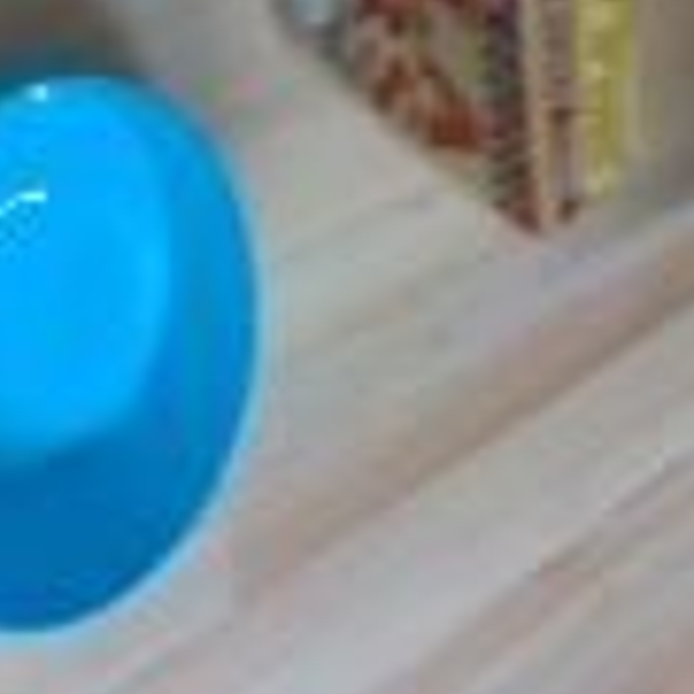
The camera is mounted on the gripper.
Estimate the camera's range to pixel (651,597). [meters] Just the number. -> 0.591
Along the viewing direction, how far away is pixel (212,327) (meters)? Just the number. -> 0.317
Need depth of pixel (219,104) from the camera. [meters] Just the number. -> 0.323
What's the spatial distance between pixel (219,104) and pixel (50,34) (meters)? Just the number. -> 0.061
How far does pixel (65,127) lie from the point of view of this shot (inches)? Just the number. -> 11.5
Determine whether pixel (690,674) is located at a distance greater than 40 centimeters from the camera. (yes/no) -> yes
